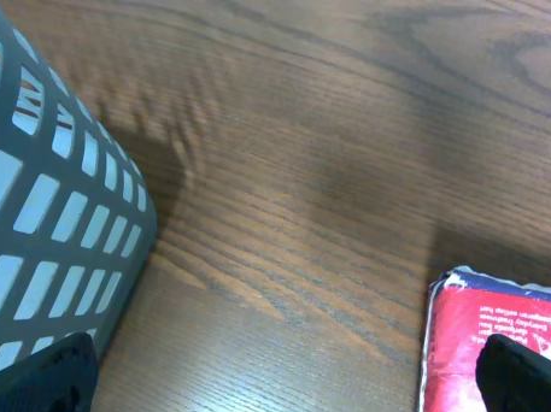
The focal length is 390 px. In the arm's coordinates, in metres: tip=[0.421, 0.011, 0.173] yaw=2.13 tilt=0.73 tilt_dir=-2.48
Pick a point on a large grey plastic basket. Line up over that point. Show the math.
Large grey plastic basket: at (27, 210)
Going straight down, the gripper lands at: (306, 336)
Offset right in the image ≈ -0.103 m
Offset up in the image ≈ 0.048 m
Image right, in the arm's axes = (cos(yaw), sin(yaw)) = (cos(2.13), sin(2.13)) = (-0.531, 0.848)
Image up, in the arm's axes = (-sin(yaw), cos(yaw)) = (-0.848, -0.531)
Move = offset right × image right + offset up × image up = -0.103 × (-0.531, 0.848) + 0.048 × (-0.848, -0.531) = (0.014, -0.113) m
Target = tip + move = (0.421, 0.011) + (0.014, -0.113) = (0.435, -0.102) m
Length of the move = √(0.014² + (-0.113)²) = 0.114 m
Lined up to begin with (within 0.02 m)? 0.114 ≥ 0.02, so no
